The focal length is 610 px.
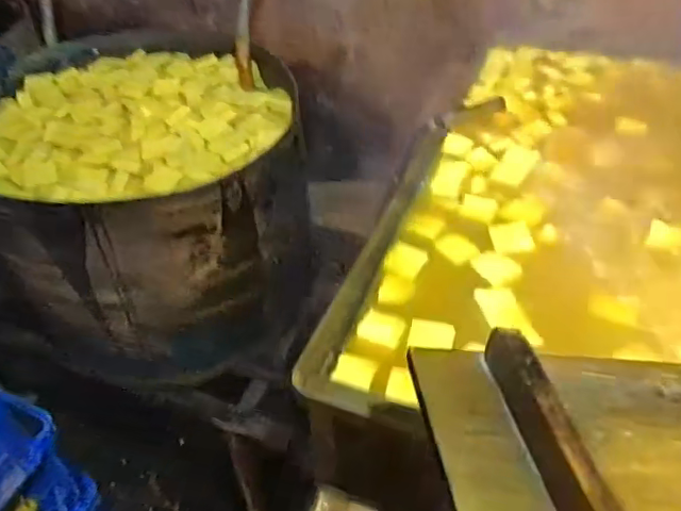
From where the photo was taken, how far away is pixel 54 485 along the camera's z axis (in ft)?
3.864

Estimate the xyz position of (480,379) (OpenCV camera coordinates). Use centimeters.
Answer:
(10.5, 9.3, 45.8)

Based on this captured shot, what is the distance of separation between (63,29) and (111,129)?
91.8 cm

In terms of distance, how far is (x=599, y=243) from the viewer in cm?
87.1

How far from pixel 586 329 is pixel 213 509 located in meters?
1.095

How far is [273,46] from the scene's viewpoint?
5.214 ft

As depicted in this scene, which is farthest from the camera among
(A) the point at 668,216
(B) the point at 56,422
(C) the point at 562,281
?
(B) the point at 56,422

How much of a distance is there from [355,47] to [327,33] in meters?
0.083

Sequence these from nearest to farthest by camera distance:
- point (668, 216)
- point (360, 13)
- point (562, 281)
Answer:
point (562, 281) < point (668, 216) < point (360, 13)

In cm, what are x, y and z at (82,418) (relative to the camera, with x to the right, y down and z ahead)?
(-50.1, 31.7, 116.9)

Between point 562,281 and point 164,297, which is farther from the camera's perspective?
point 164,297

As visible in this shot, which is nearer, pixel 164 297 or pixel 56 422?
pixel 164 297

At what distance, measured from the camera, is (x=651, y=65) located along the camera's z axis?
4.307ft

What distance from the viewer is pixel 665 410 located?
1.605 ft

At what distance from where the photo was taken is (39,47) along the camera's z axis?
1.263m

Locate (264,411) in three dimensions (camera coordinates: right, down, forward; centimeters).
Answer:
(-14.6, 29.7, 115.6)

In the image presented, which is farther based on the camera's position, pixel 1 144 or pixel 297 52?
pixel 297 52

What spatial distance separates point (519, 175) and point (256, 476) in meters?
0.773

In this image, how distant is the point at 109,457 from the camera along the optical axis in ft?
4.238

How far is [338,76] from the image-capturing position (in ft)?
5.405

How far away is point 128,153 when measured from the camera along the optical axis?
96.3 centimetres

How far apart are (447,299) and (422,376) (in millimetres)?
369

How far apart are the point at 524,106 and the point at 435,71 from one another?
0.448m
